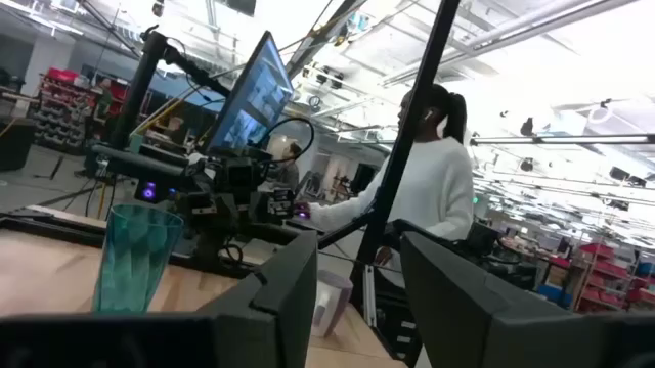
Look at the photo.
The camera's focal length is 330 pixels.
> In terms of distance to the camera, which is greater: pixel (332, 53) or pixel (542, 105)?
pixel (332, 53)
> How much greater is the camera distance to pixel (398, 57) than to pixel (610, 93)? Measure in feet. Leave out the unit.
3.3
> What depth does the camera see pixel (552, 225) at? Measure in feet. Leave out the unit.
14.7
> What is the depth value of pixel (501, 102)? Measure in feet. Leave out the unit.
14.5
